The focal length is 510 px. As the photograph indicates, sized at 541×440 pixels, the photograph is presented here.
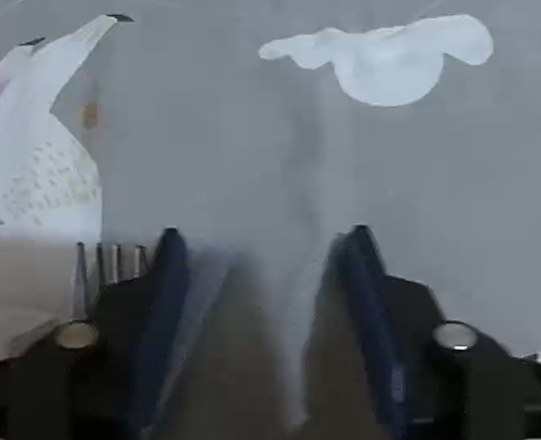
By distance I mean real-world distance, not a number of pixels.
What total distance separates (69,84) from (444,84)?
4.87 inches

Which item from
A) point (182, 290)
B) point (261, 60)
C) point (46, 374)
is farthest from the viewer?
point (261, 60)

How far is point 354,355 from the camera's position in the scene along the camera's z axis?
0.388 feet

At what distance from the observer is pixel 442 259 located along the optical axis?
0.13m

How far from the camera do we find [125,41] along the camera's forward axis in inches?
6.53

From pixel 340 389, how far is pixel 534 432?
1.98 inches

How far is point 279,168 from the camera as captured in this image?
0.462ft

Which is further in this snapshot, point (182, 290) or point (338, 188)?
point (338, 188)

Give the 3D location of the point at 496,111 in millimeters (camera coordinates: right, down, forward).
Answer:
(70, -31, 144)

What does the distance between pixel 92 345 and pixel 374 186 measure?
8.6 cm

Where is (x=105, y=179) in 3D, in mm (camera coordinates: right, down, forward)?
(-48, -11, 143)

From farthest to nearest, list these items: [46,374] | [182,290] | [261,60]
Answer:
[261,60] > [182,290] > [46,374]

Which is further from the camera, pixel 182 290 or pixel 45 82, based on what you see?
pixel 45 82

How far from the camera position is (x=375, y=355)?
0.09 metres

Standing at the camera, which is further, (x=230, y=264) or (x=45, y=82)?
(x=45, y=82)

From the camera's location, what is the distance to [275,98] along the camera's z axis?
15.1 centimetres

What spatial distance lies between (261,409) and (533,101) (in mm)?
120

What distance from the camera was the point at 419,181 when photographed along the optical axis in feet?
0.45

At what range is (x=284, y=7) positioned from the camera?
0.17 meters

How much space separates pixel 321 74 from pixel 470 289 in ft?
0.26

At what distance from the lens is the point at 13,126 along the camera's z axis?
153mm

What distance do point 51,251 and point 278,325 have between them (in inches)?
2.55

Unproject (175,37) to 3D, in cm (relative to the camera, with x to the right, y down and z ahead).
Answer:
(-3.3, -6.2, 16.5)
